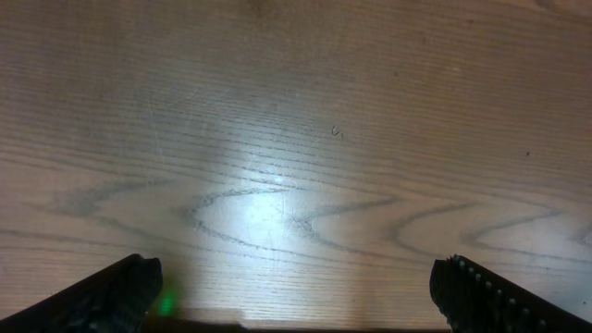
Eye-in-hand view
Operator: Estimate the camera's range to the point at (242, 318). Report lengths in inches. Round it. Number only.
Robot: 14
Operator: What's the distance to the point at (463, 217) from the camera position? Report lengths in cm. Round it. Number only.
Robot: 32
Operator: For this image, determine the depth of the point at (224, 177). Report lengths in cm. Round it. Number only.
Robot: 27
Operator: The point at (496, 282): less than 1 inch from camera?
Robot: no
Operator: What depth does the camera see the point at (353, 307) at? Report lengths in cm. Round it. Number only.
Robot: 36
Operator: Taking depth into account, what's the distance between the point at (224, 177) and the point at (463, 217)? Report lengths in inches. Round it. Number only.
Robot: 10
